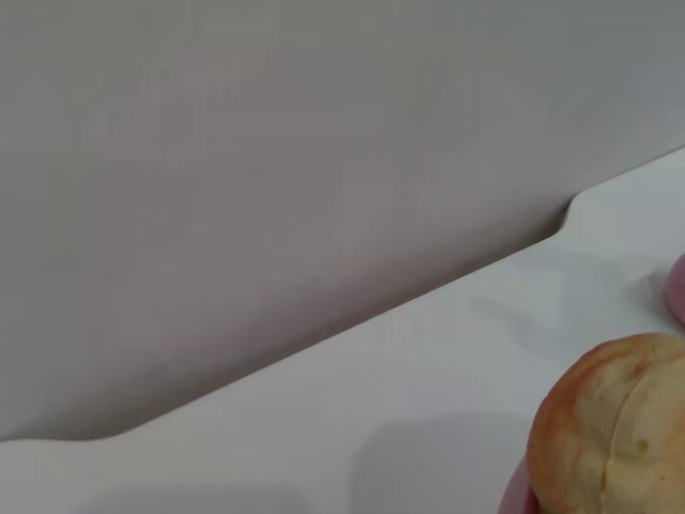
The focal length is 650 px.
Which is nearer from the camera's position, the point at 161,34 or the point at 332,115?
the point at 161,34

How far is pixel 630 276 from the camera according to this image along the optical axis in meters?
0.421

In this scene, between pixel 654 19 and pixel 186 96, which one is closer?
pixel 186 96

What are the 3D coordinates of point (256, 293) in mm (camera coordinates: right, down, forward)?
(-41, 18, 335)

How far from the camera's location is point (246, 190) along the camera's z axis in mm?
282

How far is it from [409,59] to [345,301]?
0.512 feet

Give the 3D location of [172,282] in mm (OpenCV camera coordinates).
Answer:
(-73, 10, 294)

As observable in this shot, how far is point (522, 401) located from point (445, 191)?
122 mm

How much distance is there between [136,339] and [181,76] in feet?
0.440

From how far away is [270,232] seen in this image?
310mm

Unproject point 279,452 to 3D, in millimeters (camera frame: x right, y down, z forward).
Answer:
(-26, 92, 312)

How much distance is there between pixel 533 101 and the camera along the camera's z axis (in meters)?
0.363

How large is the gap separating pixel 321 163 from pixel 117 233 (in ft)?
0.312

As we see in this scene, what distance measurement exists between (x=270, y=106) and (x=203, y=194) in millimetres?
45

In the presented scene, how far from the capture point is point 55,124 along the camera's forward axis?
0.213 m

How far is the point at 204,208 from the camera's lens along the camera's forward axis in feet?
0.903

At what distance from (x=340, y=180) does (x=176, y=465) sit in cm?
15.4

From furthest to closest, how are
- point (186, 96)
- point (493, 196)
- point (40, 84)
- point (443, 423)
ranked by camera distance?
1. point (493, 196)
2. point (443, 423)
3. point (186, 96)
4. point (40, 84)

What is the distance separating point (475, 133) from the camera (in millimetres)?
351

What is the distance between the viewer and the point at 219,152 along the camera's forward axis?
26.0 centimetres

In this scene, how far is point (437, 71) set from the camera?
30.1 centimetres

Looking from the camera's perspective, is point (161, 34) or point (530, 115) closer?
point (161, 34)

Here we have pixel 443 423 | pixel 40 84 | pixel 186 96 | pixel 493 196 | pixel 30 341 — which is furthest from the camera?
pixel 493 196
